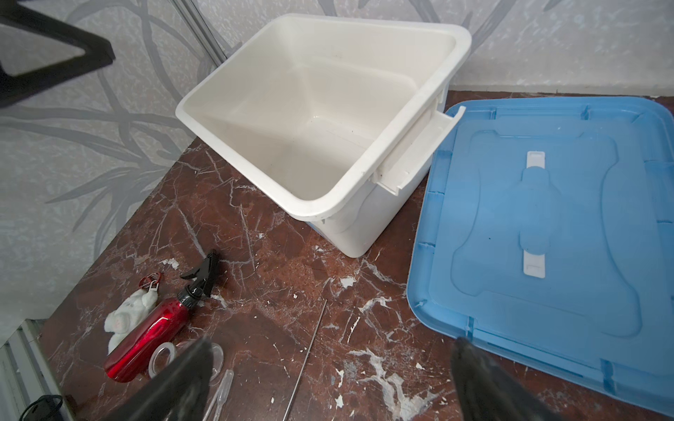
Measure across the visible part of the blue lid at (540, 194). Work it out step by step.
True size ≈ 33.4 cm
Edges: (540, 98), (540, 369)
Size in pixels = 369 - 98 = 271 px
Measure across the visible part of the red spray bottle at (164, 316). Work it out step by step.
True size ≈ 4.6 cm
Edges: (155, 308), (179, 330)
Size in pixels = sqrt((179 - 155)^2 + (330 - 308)^2) = 33 px
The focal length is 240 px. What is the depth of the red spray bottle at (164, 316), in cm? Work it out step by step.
Distance from the camera = focal length * true size / size in pixels = 240 * 4.6 / 33 = 33.5 cm
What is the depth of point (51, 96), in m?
0.46
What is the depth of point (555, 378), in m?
0.22
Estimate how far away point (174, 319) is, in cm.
34.7
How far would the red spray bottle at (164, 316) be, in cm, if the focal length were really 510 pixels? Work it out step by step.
Distance from the camera = focal length * true size / size in pixels = 510 * 4.6 / 33 = 71.1 cm
